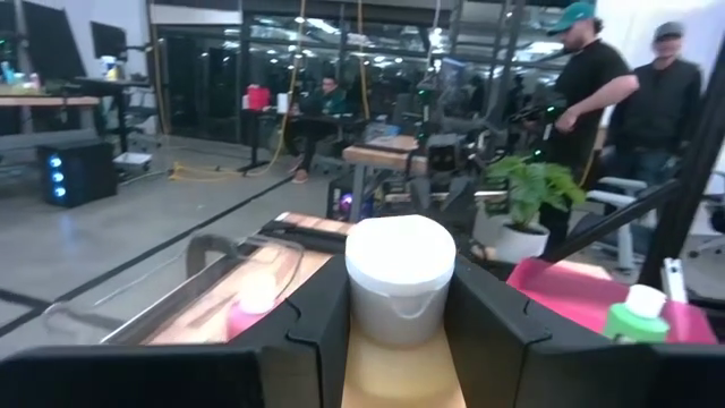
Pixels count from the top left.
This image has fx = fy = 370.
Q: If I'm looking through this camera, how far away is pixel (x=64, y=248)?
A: 8.1 ft.
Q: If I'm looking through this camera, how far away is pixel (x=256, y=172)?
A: 15.9 ft.
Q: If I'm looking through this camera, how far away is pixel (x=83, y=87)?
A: 11.5 ft.
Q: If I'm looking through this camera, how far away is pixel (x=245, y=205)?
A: 12.0 ft.
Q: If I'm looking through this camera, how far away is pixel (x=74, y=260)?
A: 7.7 ft.
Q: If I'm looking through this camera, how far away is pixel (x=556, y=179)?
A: 2.3 ft.
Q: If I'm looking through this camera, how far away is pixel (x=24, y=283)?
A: 6.7 ft.
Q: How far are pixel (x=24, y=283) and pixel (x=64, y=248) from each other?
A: 1.6 ft.
